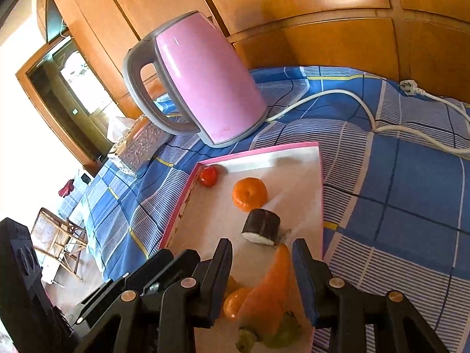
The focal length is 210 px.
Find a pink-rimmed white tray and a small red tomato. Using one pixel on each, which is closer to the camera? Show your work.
Pink-rimmed white tray: at (292, 151), depth ≈ 24.9 cm
Small red tomato: at (209, 175), depth ≈ 29.2 cm
Depths: 24.9 < 29.2
Closer: pink-rimmed white tray
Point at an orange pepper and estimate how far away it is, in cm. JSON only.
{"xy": [269, 293], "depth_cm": 13.0}
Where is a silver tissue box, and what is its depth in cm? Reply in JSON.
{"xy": [139, 148], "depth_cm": 43.7}
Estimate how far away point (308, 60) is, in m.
0.36
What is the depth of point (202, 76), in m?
0.26
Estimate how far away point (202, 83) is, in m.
0.27
